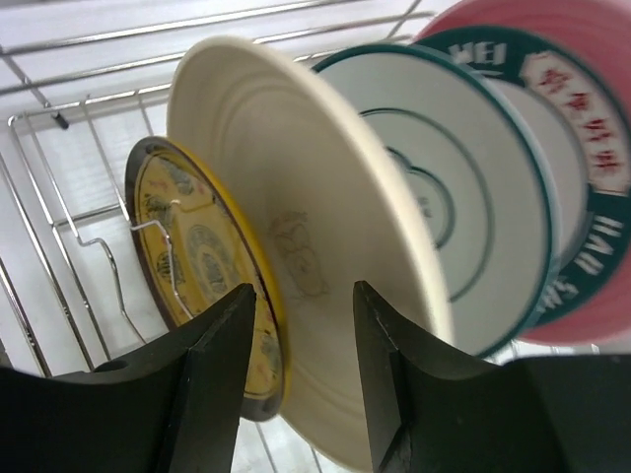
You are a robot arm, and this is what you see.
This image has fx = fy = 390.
I want to know how far the small dark-rimmed yellow patterned plate seen at (187, 245) is from the pink plate seen at (592, 30). Answer in inches. Use a full sentence. Answer: Measured in 3D, the distance from the small dark-rimmed yellow patterned plate seen at (187, 245) to the pink plate seen at (592, 30) is 8.3 inches.
I want to know how far the spot at (599, 224) is from the spot at (257, 254). Answer in inches. Use a full sentence. Answer: Measured in 3D, the distance from the spot at (599, 224) to the spot at (257, 254) is 6.5 inches.
I want to know how far the spot at (21, 87) is from the teal-rimmed plate seen at (582, 177). Answer in inches. Use a full sentence. Answer: Measured in 3D, the distance from the spot at (21, 87) to the teal-rimmed plate seen at (582, 177) is 12.4 inches.
I want to know how far the spot at (68, 202) is from the spot at (479, 102). Answer in inches. Use a full sentence. Answer: Measured in 3D, the distance from the spot at (68, 202) to the spot at (479, 102) is 9.5 inches.
I want to know how far the spot at (232, 433) is from the spot at (528, 156). Answer in inches. Use a full sentence. Answer: Measured in 3D, the distance from the spot at (232, 433) to the spot at (528, 156) is 5.7 inches.
Given the small dark-rimmed yellow patterned plate seen at (187, 245) and the pink plate seen at (592, 30), return the one closer to the camera. Use a full sentence. Answer: Between the small dark-rimmed yellow patterned plate seen at (187, 245) and the pink plate seen at (592, 30), the one that comes first in depth is the pink plate.
Figure out whether the spot at (257, 254) or the teal-rimmed plate seen at (582, 177) is nearer the camera. Use a full sentence. Answer: Between the teal-rimmed plate seen at (582, 177) and the spot at (257, 254), the lens is nearest to the spot at (257, 254).
Depth check: which is nearer the camera, the spot at (599, 224) or the spot at (21, 87)? Use a full sentence. Answer: The nearer to the camera, of the spot at (599, 224) and the spot at (21, 87), is the spot at (599, 224).
